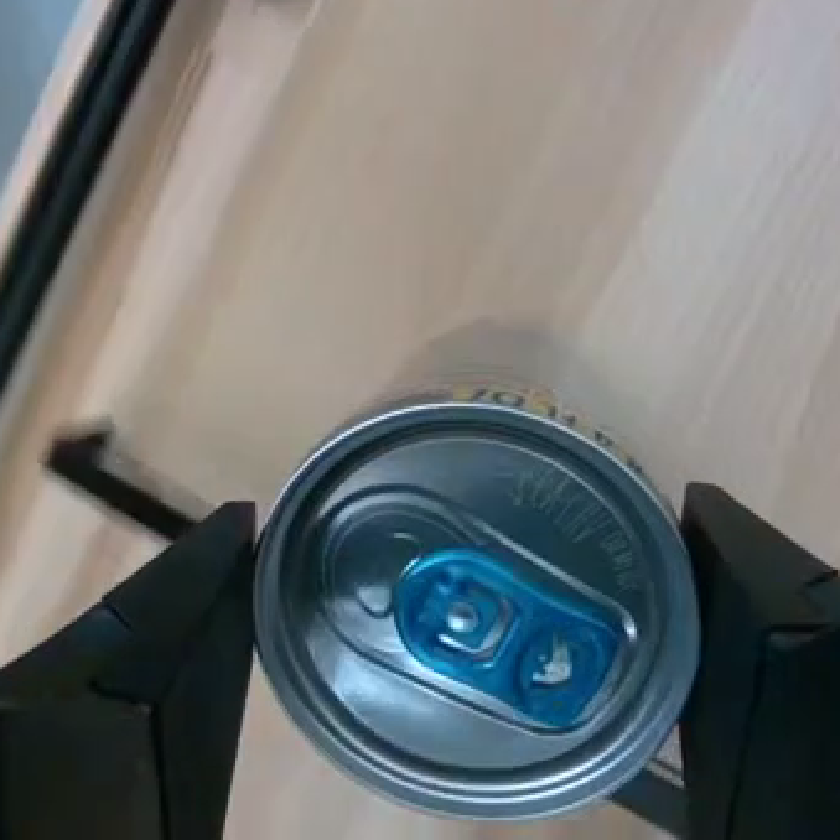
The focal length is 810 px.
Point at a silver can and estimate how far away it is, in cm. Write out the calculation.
Position in the image: (476, 625)
Edge pixels: (296, 721), (648, 484)
Apparent span = √((648 − 296)² + (721 − 484)²) = 424 px
Real span ≈ 4.4 cm
Distance = focal length × real span / apparent span = 810 × 4.4 / 424 = 8.4 cm
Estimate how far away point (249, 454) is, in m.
0.231
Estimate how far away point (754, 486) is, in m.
0.209
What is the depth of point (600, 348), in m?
0.214
